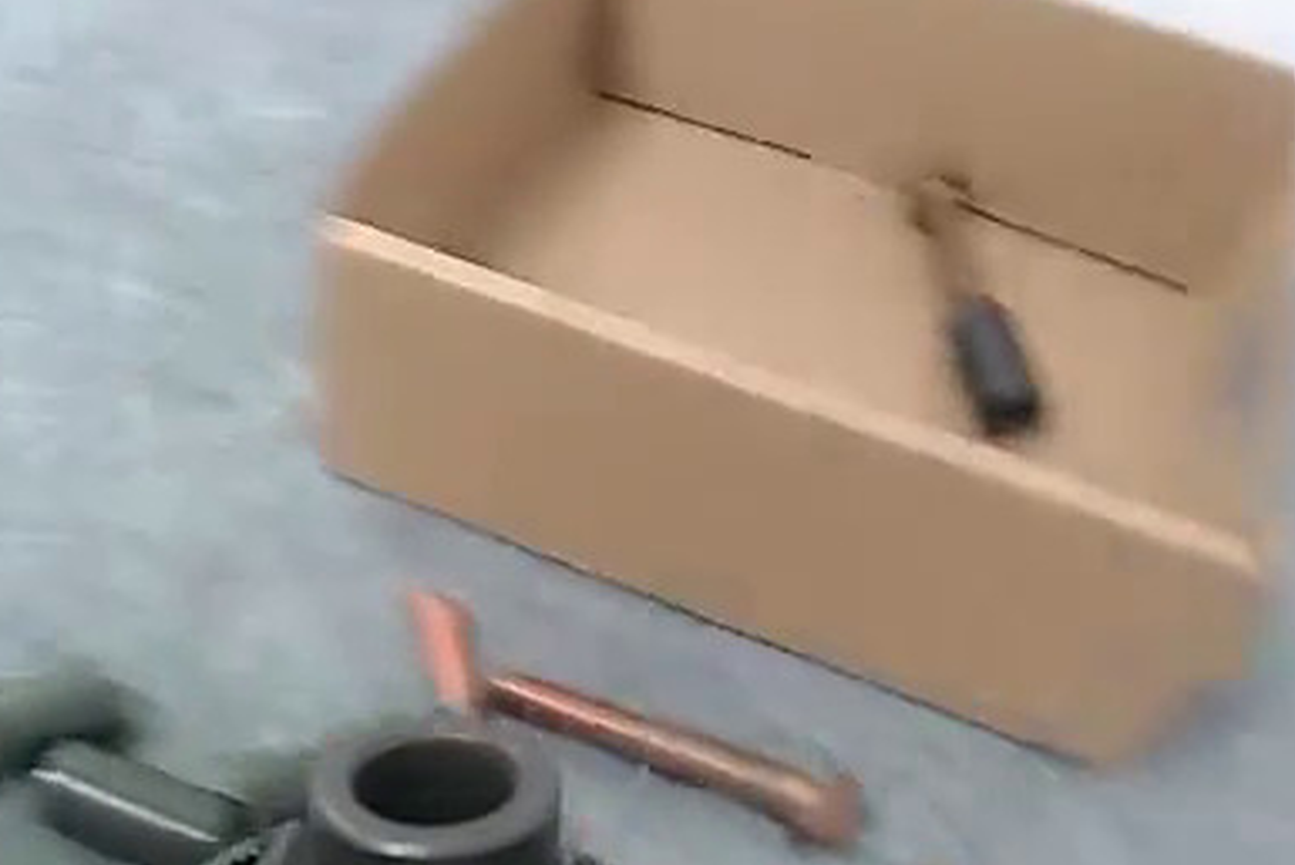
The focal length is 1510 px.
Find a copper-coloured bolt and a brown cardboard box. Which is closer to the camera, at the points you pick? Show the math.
Copper-coloured bolt: at (438, 617), depth ≈ 31.9 cm
Brown cardboard box: at (634, 338), depth ≈ 28.8 cm
Comparison: 28.8 < 31.9
Closer: brown cardboard box
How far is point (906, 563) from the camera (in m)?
0.299
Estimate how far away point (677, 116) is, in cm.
44.8
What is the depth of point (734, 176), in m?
0.436
